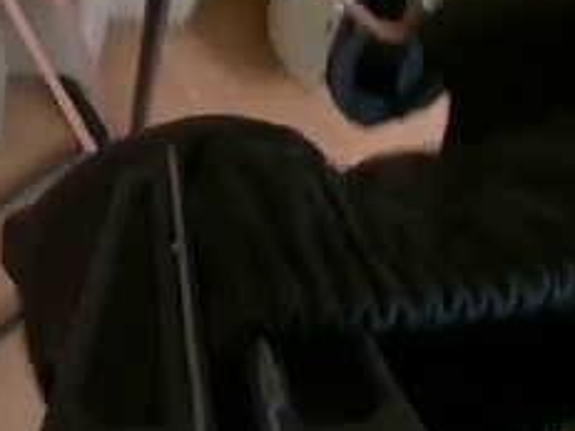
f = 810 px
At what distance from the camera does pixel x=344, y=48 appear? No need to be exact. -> about 1.1 metres
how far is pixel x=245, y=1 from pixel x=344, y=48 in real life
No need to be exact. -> about 0.4 metres
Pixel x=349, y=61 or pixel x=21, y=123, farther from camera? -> pixel x=21, y=123
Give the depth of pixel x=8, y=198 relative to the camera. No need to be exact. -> about 1.3 metres
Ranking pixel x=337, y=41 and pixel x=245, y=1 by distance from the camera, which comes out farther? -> pixel x=245, y=1
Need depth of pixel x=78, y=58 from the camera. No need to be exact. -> about 1.2 metres
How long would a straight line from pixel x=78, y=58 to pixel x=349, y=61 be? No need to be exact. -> about 0.4 metres
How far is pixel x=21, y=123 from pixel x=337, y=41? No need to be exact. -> about 0.5 metres
